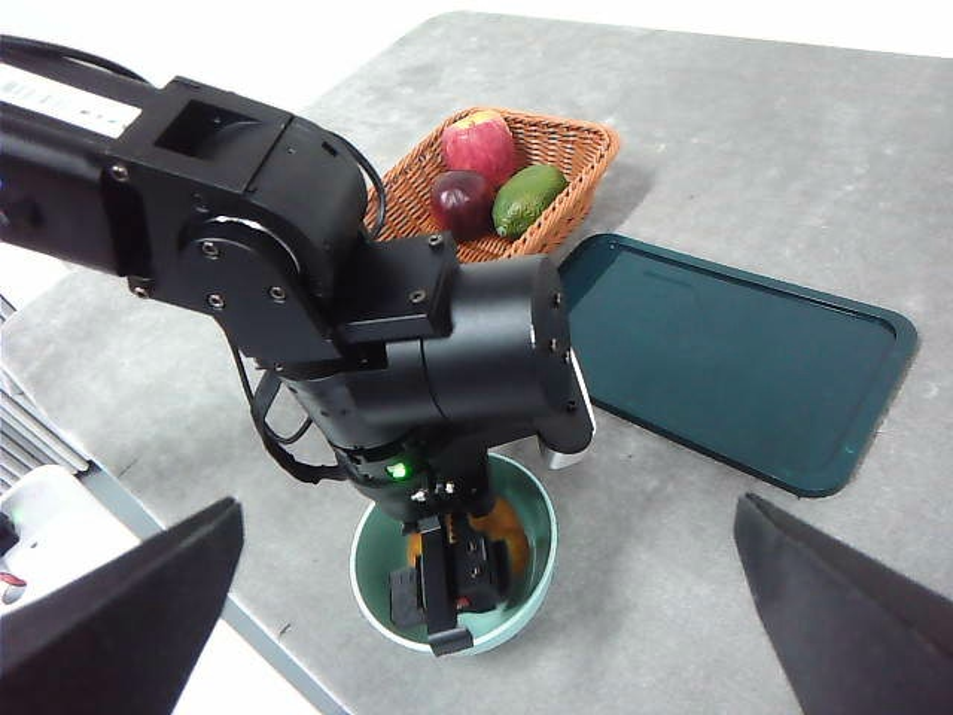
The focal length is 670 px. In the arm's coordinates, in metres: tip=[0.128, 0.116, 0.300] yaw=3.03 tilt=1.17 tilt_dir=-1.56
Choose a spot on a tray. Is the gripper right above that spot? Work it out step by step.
Tray: at (731, 365)
Going straight down, the gripper lands: below the image
Gap right in the image ≈ 0.106 m
Gap up in the image ≈ 0.266 m
Image right, in the arm's axes = (cos(yaw), sin(yaw)) = (cos(3.03), sin(3.03)) = (-0.994, 0.111)
Image up, in the arm's axes = (-sin(yaw), cos(yaw)) = (-0.111, -0.994)
Move = gap right · image right + gap up · image up = 0.106 · (-0.994, 0.111) + 0.266 · (-0.111, -0.994) = (-0.135, -0.253) m
Target = tip + move = (0.128, 0.116) + (-0.135, -0.253) = (-0.007, -0.137) m
Distance to move = √((-0.135)² + (-0.253)²) = 0.287 m
Lined up (within 0.02 m)? 0.287 ≥ 0.02, so no
